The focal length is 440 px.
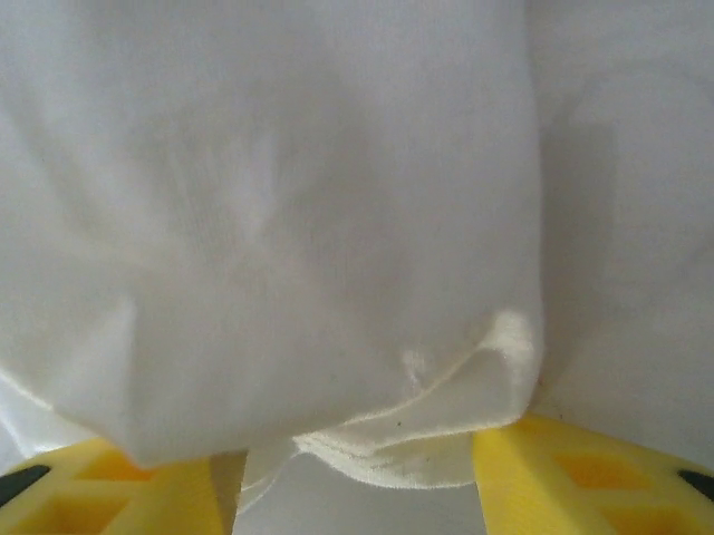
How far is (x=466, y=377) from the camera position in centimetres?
8.1

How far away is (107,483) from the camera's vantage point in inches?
2.42

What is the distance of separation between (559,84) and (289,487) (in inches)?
4.59

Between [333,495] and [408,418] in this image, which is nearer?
[408,418]

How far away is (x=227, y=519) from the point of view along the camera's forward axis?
8.4cm

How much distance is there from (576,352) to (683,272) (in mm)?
24

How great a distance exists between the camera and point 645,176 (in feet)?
0.258

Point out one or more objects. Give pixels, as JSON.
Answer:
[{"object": "t-shirt", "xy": [278, 224]}]

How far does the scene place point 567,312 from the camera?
8.7 centimetres

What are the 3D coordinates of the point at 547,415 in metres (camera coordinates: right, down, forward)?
(0.041, 0.031, 0.092)

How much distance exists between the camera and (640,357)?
8.4cm

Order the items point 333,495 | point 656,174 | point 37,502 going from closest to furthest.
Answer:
1. point 37,502
2. point 656,174
3. point 333,495

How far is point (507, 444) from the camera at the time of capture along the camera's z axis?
3.03 inches

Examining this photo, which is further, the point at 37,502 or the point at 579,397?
the point at 579,397

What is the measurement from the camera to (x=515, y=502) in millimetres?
73

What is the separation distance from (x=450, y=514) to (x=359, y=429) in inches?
1.67

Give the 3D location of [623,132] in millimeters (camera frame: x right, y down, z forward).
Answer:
(49, -25, 79)

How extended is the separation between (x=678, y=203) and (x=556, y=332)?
32mm
